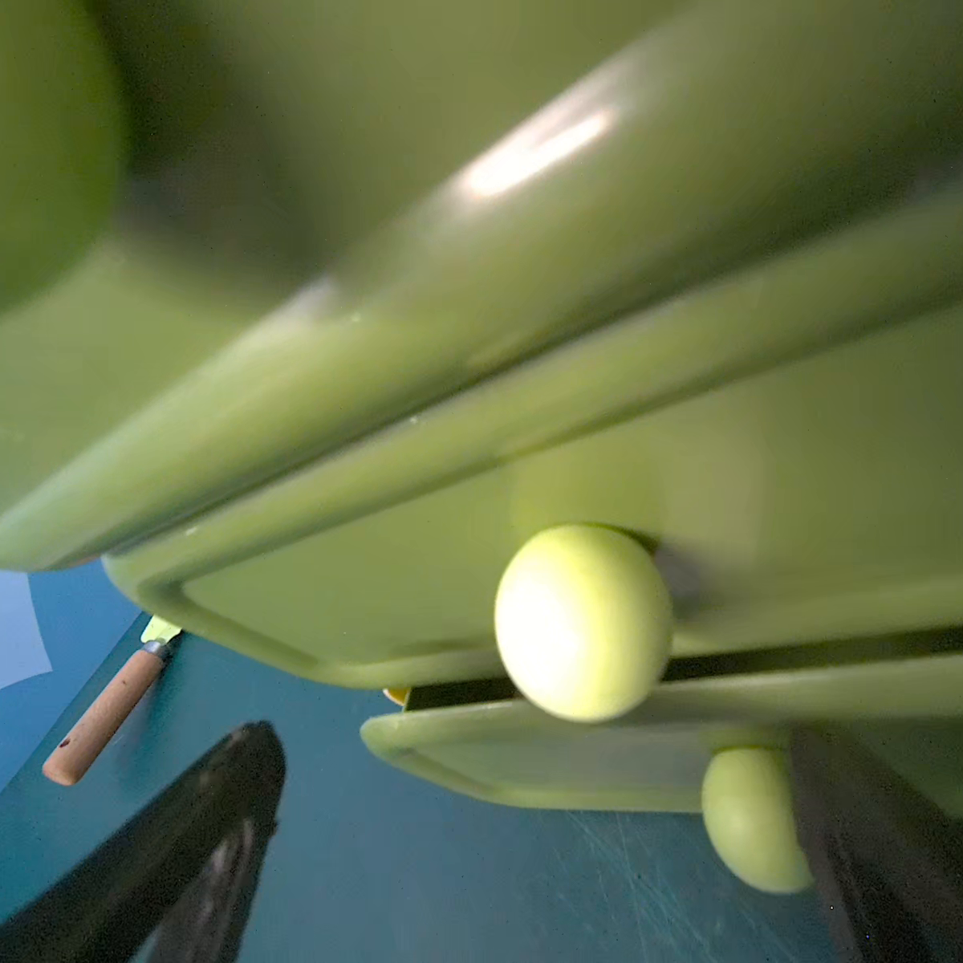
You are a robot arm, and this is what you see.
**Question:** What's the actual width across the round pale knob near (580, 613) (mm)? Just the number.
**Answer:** 22

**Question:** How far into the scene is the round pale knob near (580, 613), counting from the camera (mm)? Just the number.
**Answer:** 62

